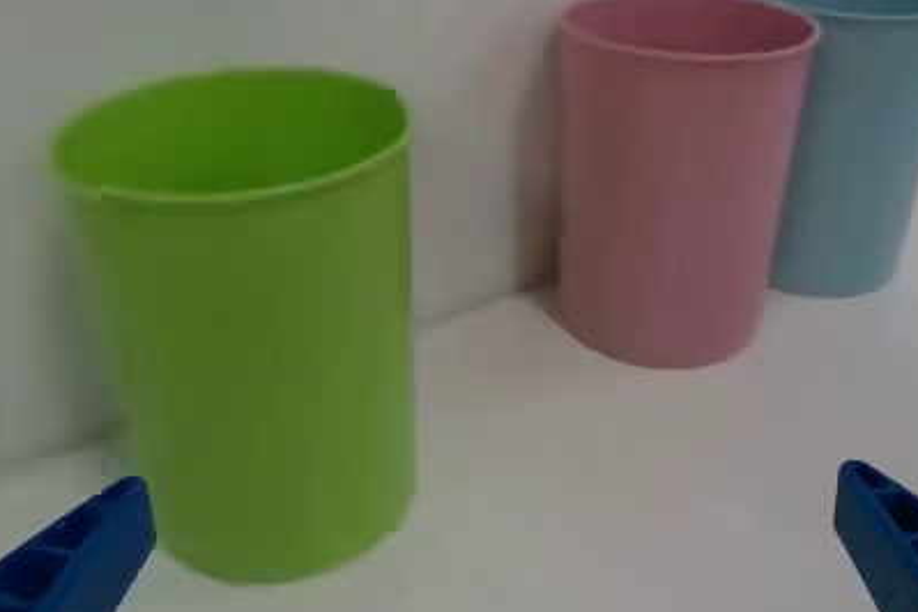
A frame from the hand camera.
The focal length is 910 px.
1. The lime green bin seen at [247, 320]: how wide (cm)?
Something like 14.3 cm.
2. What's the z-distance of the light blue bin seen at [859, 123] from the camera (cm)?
The light blue bin seen at [859, 123] sits about 62.4 cm away.
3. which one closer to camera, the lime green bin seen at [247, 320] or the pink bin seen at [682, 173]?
The nearer one is the lime green bin.
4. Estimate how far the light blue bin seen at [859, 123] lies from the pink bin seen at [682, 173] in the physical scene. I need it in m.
Best guess: 0.162 m.
